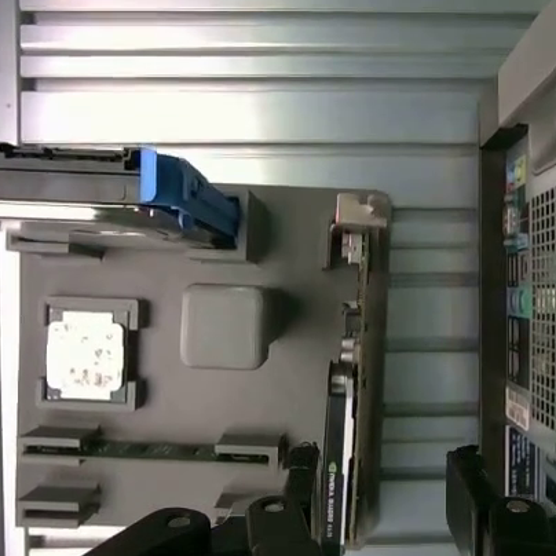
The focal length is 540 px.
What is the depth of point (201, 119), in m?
0.327
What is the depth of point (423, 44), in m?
0.326
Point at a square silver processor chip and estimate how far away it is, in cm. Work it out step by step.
Position in the image: (84, 341)
Opposite edges: (85, 311), (85, 399)
Size in the image = 399 - 311 = 88 px
Physical size ≈ 5.0 cm
Distance = focal length * physical size / size in the image = 540 * 5.0 / 88 = 30.7 cm
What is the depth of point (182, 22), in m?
0.325
